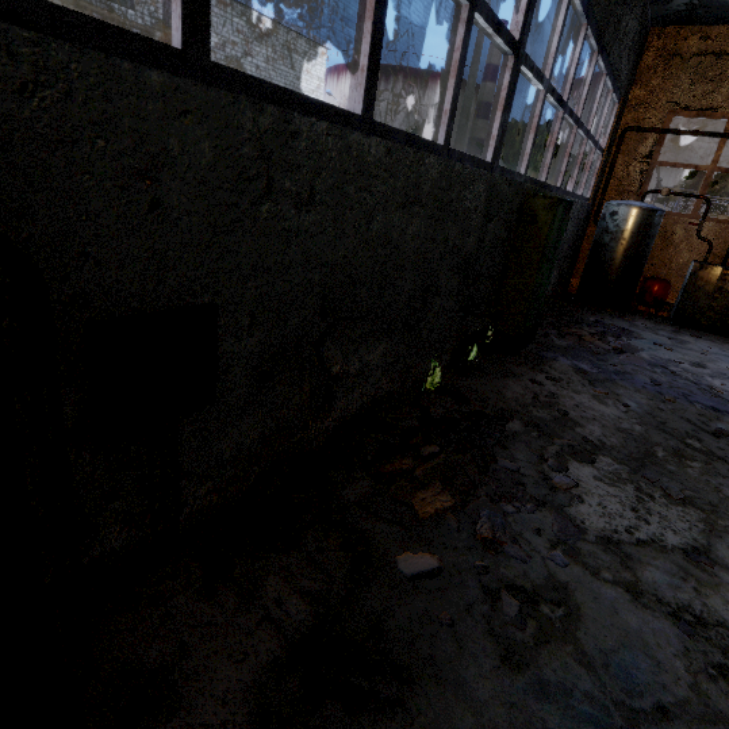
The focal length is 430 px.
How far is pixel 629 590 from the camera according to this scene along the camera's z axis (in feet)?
9.77

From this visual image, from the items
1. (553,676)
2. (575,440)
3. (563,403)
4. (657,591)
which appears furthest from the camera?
(563,403)

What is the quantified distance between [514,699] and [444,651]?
1.29 ft

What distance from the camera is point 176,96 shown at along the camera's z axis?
70.2 inches

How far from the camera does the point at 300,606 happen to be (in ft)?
8.42

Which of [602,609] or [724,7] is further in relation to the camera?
[724,7]

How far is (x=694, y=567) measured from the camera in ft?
10.7

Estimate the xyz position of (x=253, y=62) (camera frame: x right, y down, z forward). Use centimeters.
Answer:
(-722, -1971, 2748)

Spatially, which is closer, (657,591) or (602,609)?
(602,609)

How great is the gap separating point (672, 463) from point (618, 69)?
28.6 ft

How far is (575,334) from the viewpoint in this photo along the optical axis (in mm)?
8611

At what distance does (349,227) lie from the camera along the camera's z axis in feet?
10.0

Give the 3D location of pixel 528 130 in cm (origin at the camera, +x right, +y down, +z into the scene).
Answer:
(228, -328, 583)

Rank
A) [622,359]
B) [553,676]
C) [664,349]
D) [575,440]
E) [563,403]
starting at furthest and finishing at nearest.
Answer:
[664,349]
[622,359]
[563,403]
[575,440]
[553,676]

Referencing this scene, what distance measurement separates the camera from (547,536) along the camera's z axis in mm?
3347

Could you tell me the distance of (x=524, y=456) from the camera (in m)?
4.32

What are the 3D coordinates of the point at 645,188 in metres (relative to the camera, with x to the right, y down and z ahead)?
(7.63, -4.81, 11.34)

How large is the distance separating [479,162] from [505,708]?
15.2 feet

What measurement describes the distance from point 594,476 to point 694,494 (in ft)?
3.15

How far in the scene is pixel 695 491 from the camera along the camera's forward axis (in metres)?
4.17

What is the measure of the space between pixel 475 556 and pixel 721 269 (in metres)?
11.2

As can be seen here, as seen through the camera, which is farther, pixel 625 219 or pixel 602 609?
pixel 625 219

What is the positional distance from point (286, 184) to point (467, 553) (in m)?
2.71
